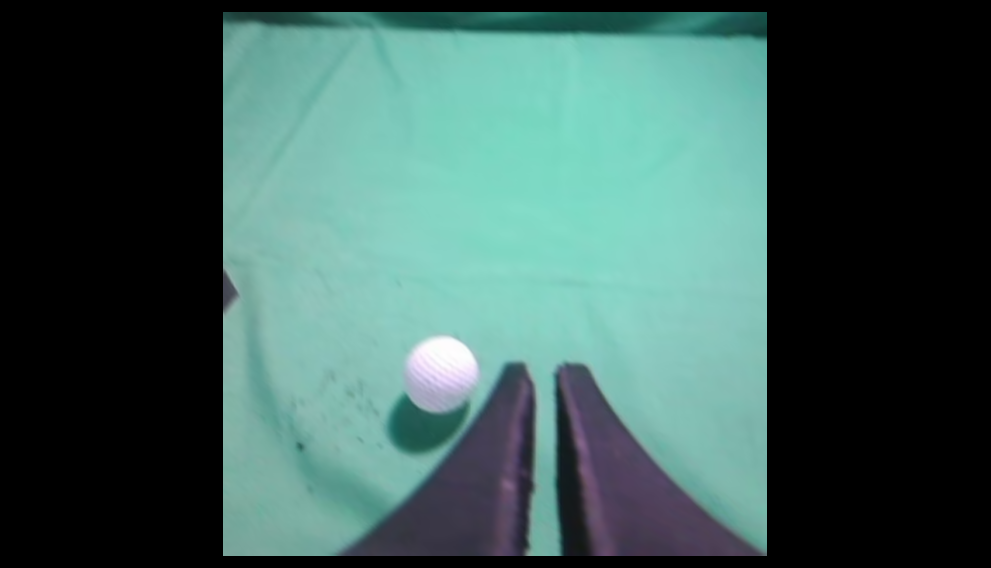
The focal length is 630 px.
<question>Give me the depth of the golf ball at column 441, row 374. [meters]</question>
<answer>Somewhere near 0.326 meters.</answer>
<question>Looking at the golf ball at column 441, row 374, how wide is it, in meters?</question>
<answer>Just about 0.038 meters.</answer>
